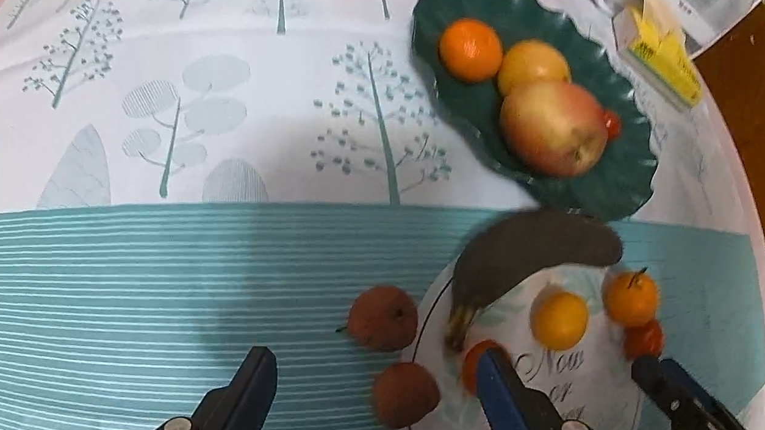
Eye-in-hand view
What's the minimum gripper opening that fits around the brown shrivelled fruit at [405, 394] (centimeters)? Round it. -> 3 centimeters
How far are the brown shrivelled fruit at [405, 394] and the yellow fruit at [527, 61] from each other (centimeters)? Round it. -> 21 centimeters
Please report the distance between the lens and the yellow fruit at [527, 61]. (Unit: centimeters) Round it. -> 21 centimeters
